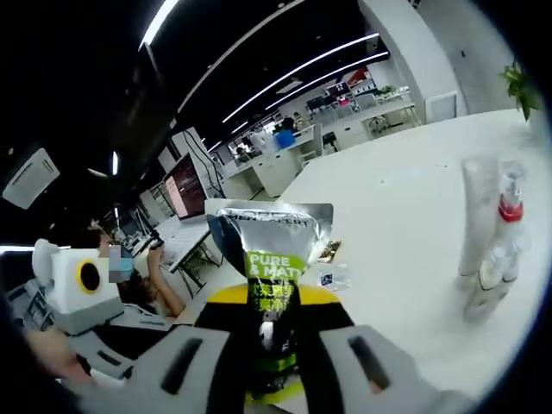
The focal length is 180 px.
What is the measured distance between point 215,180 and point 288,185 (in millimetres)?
1991

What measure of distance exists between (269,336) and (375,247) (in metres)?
0.308

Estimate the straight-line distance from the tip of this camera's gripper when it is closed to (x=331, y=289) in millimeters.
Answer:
206

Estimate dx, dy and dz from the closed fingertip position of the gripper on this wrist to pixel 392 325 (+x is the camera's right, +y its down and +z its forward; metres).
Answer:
(0.148, 0.108, 0.039)

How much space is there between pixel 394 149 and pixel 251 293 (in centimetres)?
83.2

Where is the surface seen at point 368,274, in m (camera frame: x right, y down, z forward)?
(0.163, 0.120, 0.269)

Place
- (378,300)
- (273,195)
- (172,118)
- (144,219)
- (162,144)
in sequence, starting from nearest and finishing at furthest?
(378,300) → (172,118) → (162,144) → (144,219) → (273,195)

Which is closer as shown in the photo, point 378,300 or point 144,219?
point 378,300

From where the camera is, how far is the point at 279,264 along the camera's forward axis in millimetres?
107

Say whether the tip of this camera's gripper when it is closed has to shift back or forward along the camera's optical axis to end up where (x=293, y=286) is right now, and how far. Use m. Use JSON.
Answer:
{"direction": "back", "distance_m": 0.028}

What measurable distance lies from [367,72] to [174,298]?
6.061 metres

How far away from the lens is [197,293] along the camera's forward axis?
480 mm

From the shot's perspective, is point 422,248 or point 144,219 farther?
point 144,219

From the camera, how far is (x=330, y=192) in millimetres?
631

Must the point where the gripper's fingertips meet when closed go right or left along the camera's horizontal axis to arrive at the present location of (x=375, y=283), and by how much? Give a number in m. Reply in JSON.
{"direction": "right", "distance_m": 0.155}

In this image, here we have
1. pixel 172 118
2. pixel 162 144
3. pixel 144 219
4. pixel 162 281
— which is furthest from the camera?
pixel 144 219

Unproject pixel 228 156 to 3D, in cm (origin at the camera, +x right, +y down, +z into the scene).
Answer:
(-139.5, -146.8, 514.9)

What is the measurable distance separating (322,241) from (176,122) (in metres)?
0.440

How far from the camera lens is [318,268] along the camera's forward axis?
352 mm

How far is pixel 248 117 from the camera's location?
5.006 metres

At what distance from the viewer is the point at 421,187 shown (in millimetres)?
360

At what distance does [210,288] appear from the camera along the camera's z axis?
0.478 metres

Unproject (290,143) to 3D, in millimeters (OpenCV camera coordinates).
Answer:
(252, -1020, 2847)

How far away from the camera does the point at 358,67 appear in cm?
374.1

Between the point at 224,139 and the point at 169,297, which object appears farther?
the point at 224,139

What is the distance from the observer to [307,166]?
112.9 centimetres

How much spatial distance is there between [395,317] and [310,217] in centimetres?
20.5
